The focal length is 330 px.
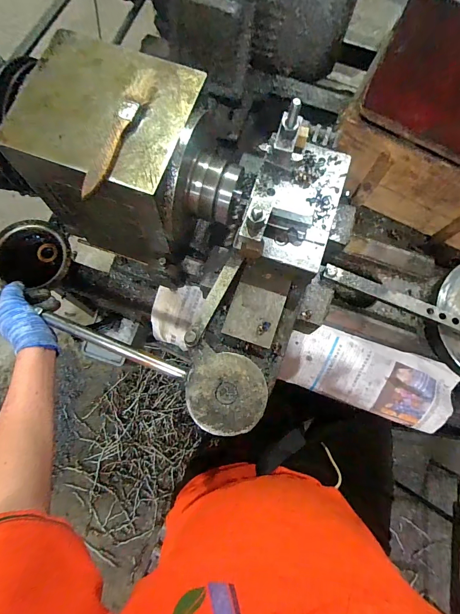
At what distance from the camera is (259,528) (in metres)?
0.300

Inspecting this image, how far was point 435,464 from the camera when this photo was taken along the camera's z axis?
1214 mm

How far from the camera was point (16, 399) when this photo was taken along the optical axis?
0.372 metres

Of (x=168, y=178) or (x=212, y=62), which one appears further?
(x=212, y=62)

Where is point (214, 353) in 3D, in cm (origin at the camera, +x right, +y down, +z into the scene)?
(-2.0, 6.0, 41.3)

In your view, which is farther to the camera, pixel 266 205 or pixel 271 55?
pixel 271 55

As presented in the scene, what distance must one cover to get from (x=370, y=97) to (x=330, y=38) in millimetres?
112

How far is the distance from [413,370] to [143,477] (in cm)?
99.4

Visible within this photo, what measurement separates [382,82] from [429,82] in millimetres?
56

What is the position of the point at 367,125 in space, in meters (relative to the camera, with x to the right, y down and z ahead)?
(0.207, -0.272, 0.523)

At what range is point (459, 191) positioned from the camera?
542 mm

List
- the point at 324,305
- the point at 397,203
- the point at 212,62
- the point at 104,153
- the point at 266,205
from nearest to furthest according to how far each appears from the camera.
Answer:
1. the point at 104,153
2. the point at 266,205
3. the point at 324,305
4. the point at 212,62
5. the point at 397,203

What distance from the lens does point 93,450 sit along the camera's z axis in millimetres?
1155

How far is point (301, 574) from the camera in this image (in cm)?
23.3

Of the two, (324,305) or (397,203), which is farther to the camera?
(397,203)

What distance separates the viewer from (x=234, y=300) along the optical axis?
443 millimetres

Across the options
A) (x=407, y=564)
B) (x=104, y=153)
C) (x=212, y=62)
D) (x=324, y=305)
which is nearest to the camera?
(x=104, y=153)

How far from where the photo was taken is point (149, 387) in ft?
3.905

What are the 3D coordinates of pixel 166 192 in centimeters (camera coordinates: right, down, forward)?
(-6.6, -11.6, 34.7)

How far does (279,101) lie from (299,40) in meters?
0.233

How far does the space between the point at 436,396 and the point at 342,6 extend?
60.0 cm

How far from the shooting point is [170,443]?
1143 mm

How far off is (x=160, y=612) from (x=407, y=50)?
595 mm
